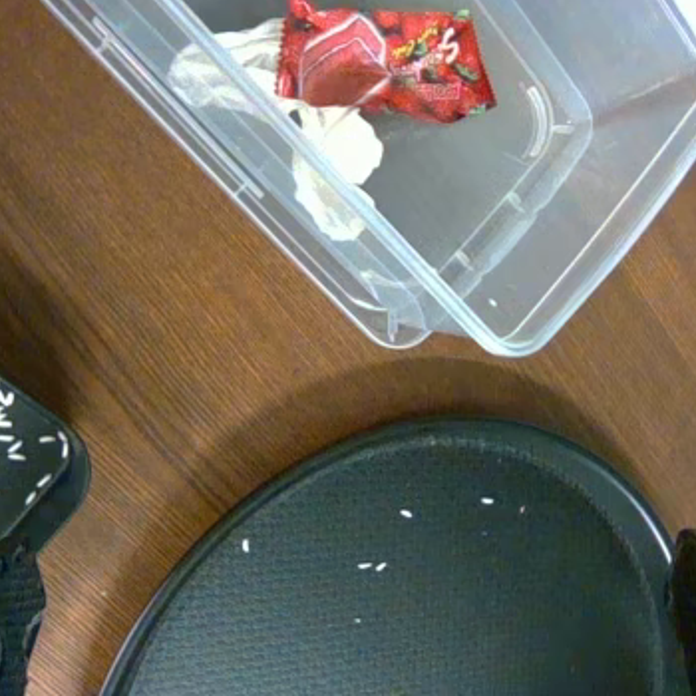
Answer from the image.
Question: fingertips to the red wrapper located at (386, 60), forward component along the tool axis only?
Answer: 26.2 centimeters

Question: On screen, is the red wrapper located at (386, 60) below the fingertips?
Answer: no

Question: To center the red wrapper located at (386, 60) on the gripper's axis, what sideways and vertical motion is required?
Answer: 1.2 centimeters right, 5.7 centimeters up

